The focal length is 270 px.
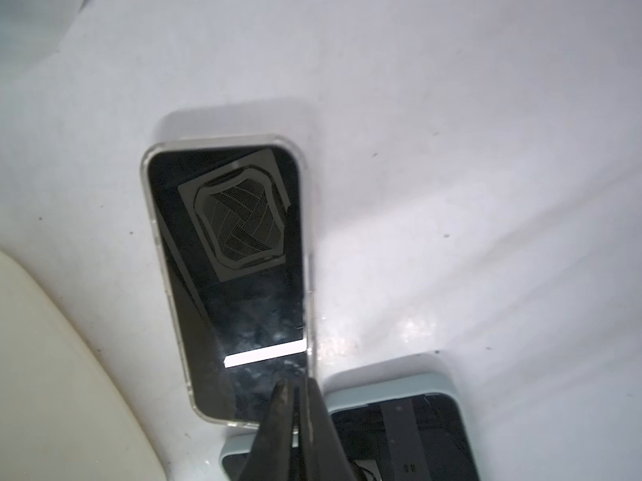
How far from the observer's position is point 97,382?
15.1cm

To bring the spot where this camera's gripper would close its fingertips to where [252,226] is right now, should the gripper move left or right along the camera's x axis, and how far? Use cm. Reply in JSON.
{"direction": "left", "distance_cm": 2.5}

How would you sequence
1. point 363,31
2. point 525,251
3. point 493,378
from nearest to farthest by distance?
1. point 363,31
2. point 525,251
3. point 493,378

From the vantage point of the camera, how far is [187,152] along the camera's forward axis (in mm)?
117

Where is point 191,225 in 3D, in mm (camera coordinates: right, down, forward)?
(-64, -7, 127)

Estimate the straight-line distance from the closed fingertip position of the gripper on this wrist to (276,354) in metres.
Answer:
0.058

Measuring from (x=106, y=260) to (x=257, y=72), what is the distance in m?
0.123

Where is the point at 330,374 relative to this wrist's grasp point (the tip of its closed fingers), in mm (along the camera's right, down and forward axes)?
(13, 19, 57)

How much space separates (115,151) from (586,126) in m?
0.196

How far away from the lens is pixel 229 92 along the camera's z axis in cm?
11.1

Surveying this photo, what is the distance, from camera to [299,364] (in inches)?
5.92

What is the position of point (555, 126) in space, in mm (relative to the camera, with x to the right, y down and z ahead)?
(87, -40, 109)

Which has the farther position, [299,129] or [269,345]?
[269,345]

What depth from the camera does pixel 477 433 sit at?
15.5 cm

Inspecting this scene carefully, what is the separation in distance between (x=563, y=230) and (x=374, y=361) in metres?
0.099

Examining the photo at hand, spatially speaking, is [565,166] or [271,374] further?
[271,374]

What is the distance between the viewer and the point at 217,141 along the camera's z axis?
0.116 m

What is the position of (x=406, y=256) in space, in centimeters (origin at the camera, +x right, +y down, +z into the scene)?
(3.8, 0.7, 12.8)

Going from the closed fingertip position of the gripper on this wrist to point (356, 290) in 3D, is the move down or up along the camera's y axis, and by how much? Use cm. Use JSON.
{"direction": "up", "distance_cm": 2.8}

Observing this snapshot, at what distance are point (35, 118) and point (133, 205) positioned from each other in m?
0.059

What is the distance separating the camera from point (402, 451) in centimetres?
15.4

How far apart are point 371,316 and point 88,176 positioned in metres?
0.156

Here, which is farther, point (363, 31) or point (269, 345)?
point (269, 345)

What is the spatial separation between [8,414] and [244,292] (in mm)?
109

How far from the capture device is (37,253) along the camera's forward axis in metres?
0.141

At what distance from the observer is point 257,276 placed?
0.135 metres

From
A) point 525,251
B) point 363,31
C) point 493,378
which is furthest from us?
point 493,378
